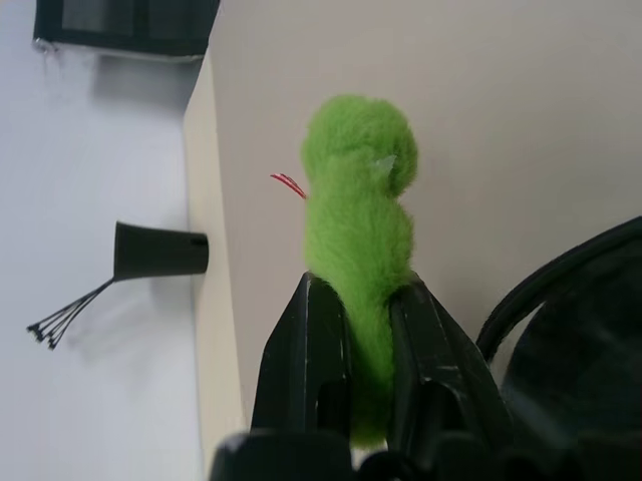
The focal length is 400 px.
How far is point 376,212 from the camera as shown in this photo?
0.080m

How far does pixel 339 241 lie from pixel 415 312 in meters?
0.020

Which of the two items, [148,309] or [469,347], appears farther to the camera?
[148,309]

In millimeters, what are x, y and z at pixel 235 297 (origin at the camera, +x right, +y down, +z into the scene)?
(-97, 62, 450)

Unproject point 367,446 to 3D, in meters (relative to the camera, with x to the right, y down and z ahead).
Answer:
(0.008, 0.037, 0.071)

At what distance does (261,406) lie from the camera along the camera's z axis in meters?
0.060

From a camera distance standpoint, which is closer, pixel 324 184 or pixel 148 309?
pixel 324 184

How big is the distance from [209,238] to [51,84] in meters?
0.413

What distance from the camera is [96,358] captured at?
21.72 inches

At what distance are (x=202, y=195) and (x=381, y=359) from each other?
59.5 centimetres

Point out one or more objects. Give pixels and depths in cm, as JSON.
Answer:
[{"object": "fuzzy green ball charm", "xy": [360, 224], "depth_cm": 7.8}]

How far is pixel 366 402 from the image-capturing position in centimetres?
7.0

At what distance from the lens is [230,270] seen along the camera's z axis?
0.471 m

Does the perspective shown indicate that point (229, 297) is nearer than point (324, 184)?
No

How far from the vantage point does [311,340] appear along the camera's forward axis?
65 millimetres

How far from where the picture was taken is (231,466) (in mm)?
49

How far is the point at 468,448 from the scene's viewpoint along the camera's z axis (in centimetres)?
5.5
